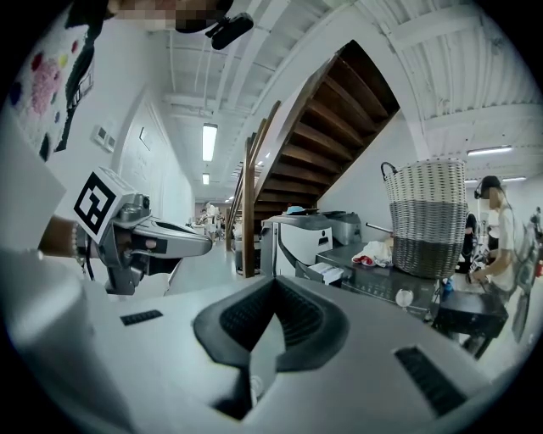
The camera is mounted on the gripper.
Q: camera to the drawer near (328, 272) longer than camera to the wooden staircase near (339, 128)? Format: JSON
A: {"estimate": false}
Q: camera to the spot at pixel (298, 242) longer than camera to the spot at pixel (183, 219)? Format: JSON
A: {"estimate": false}
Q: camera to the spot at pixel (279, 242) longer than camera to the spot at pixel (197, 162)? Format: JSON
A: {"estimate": false}
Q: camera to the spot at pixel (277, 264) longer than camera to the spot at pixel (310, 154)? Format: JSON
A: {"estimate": false}
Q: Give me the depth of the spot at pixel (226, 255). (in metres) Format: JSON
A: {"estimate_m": 3.20}
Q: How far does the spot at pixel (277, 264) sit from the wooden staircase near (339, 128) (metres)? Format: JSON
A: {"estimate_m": 1.63}
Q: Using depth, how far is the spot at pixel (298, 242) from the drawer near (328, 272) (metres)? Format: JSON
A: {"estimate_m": 0.44}
